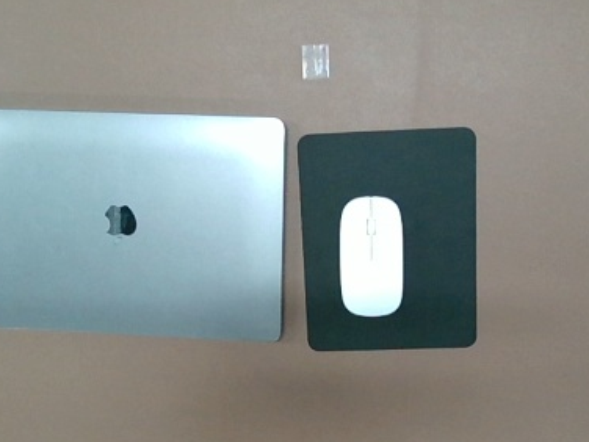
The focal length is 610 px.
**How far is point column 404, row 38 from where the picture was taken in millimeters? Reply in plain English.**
In camera coordinates, point column 404, row 38 has a depth of 551mm.

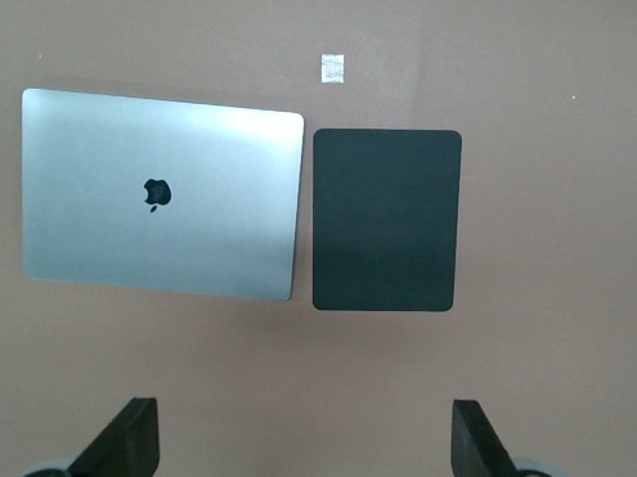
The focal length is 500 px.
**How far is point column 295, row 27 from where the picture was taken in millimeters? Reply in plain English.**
In camera coordinates, point column 295, row 27 has a depth of 523mm.

